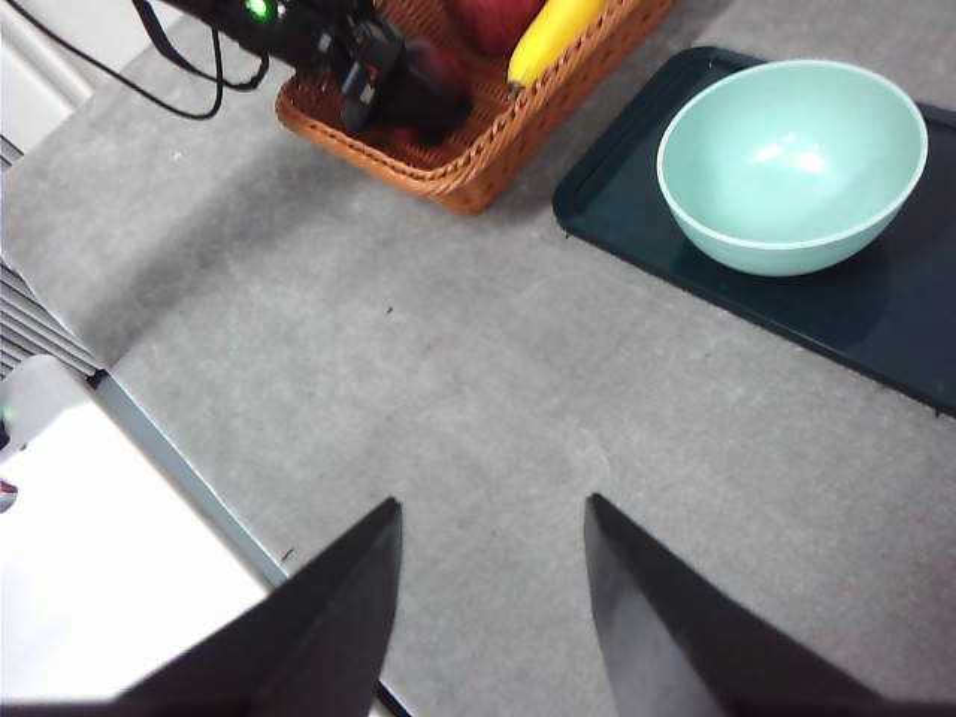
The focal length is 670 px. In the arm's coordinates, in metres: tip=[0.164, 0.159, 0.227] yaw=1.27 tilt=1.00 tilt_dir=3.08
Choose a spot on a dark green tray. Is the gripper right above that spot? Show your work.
Dark green tray: at (877, 312)
Spot straight below the gripper: (655, 684)
Error right in the image ~ 0.130 m
Error up in the image ~ 0.160 m
Image right, in the arm's axes = (cos(yaw), sin(yaw)) = (cos(1.27), sin(1.27)) = (0.296, 0.955)
Image up, in the arm's axes = (-sin(yaw), cos(yaw)) = (-0.955, 0.296)
Move = error right * image right + error up * image up = 0.130 * (0.296, 0.955) + 0.160 * (-0.955, 0.296) = (-0.114, 0.172) m
Goal = tip + move = (0.164, 0.159) + (-0.114, 0.172) = (0.050, 0.331) m
Distance to move = sqrt((-0.114)**2 + 0.172**2) = 0.206 m
Lined up (within 0.02 m)? 0.206 >= 0.02, so no
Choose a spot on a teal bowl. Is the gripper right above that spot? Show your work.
Teal bowl: at (795, 157)
Spot straight below the gripper: (655, 684)
Error right in the image ~ 0.115 m
Error up in the image ~ 0.262 m
Image right, in the arm's axes = (cos(yaw), sin(yaw)) = (cos(1.27), sin(1.27)) = (0.296, 0.955)
Image up, in the arm's axes = (-sin(yaw), cos(yaw)) = (-0.955, 0.296)
Move = error right * image right + error up * image up = 0.115 * (0.296, 0.955) + 0.262 * (-0.955, 0.296) = (-0.216, 0.187) m
Goal = tip + move = (0.164, 0.159) + (-0.216, 0.187) = (-0.052, 0.346) m
Distance to move = sqrt((-0.216)**2 + 0.187**2) = 0.286 m
Lined up (within 0.02 m)? 0.286 >= 0.02, so no
